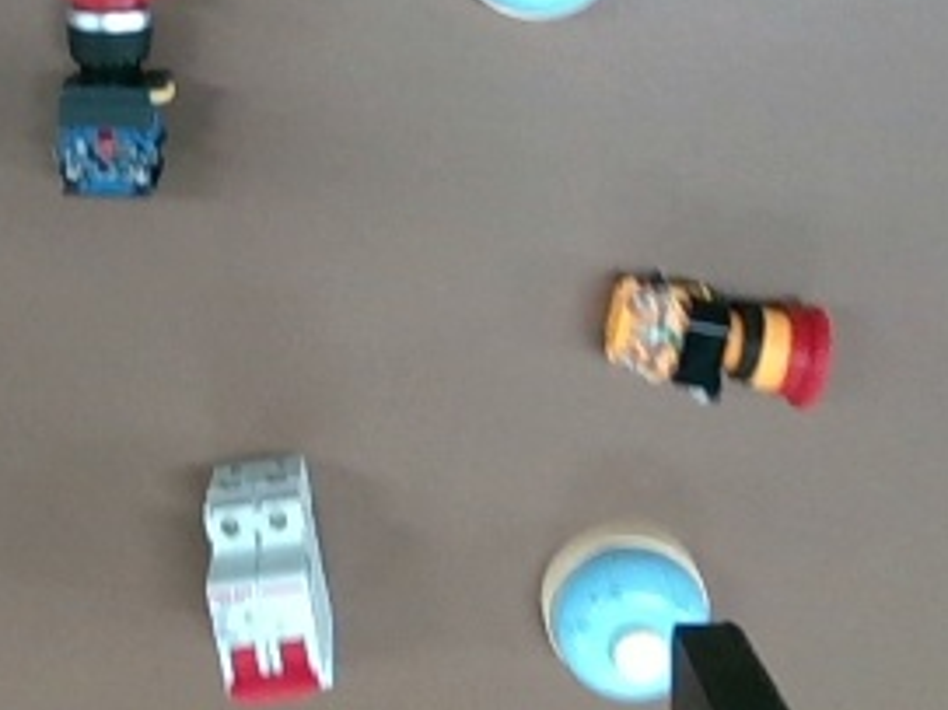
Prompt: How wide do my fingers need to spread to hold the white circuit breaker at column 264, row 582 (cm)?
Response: 4.1cm

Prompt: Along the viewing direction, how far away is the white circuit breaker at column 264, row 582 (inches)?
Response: 18.6in

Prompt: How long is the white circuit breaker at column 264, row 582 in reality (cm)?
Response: 8.8cm

